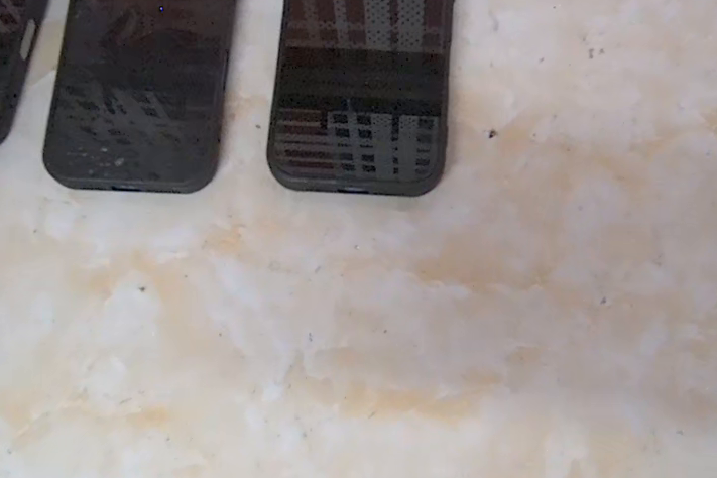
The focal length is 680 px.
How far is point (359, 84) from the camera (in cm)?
28.4
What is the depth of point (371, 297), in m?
0.27
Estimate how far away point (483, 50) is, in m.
0.29
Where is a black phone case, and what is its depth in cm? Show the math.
Location: (363, 161)
Opposite edges: (282, 20), (451, 31)
Apparent size = sqrt((451 - 282)^2 + (31 - 20)^2) = 169 px
Physical size ≈ 7.3 cm
Distance = focal length * physical size / apparent size = 680 * 7.3 / 169 = 29.4 cm
